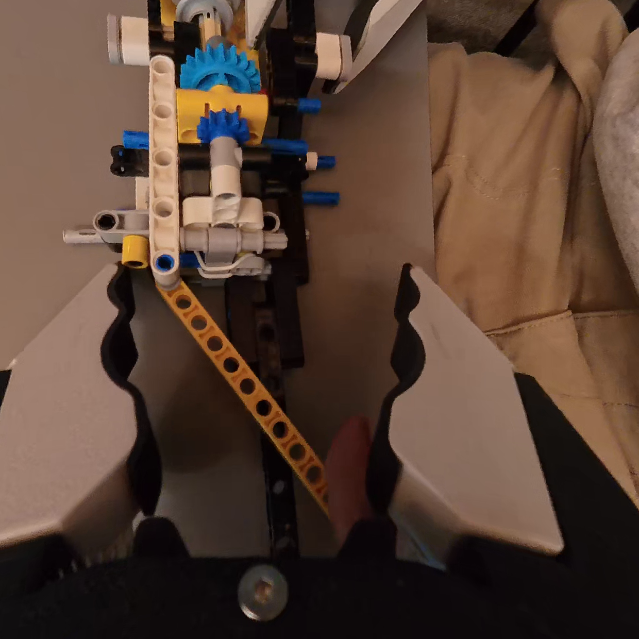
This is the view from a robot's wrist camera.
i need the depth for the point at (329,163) 169mm
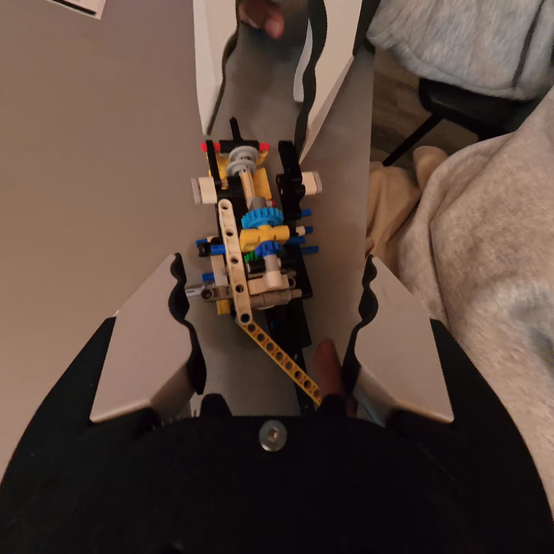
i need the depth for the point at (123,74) 170mm
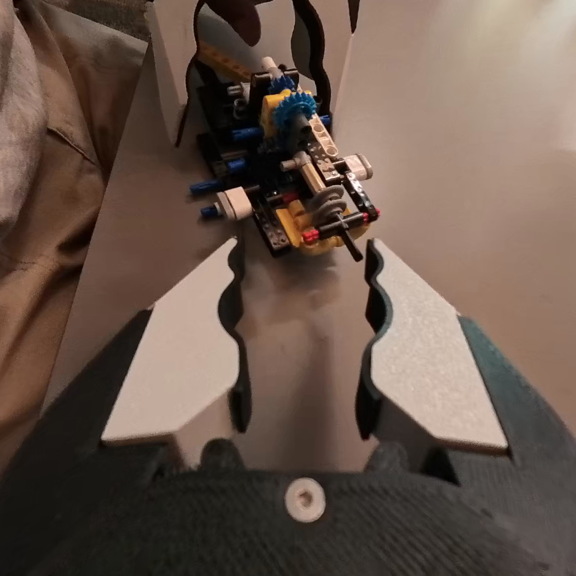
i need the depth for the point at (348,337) 174mm
